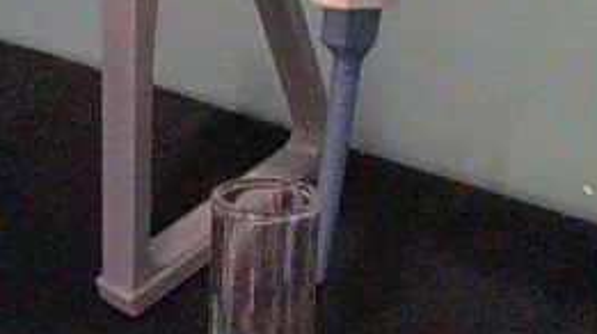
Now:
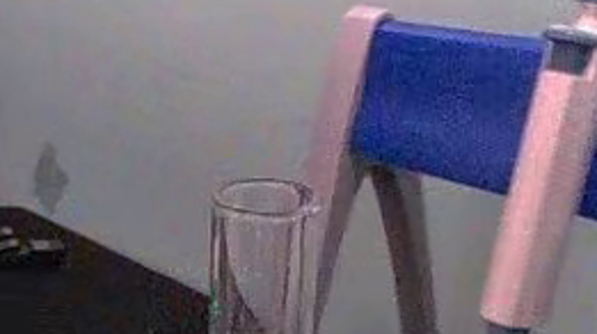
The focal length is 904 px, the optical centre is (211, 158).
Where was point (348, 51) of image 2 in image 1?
out of view
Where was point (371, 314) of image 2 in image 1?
[251, 50]
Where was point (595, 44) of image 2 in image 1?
out of view
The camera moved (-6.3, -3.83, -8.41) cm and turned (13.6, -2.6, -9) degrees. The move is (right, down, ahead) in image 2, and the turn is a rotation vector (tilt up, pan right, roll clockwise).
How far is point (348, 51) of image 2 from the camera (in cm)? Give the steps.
Match in image 1: out of view, so can't triangulate
Depth ≈ 45.0 cm
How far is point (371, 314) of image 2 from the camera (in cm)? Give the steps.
Match in image 1: (251, 50)
Lens distortion: small
With the camera's turn undone = (251, 50) rotated by (-13.6, 2.6, 9) degrees = (292, 276)
Parallax in x = 292 − 371 = -79 px
Pixels from centre = 292 − 211 = 81 px
Depth = (focal length × move right − pixels from centre × move ahead) / parallax = (904 × (-6.3) − 81 × (-8.41)) / (-79) = (-5695.2 − (-681.21)) / (-79) = -5013.99 / (-79) = 63.5 cm
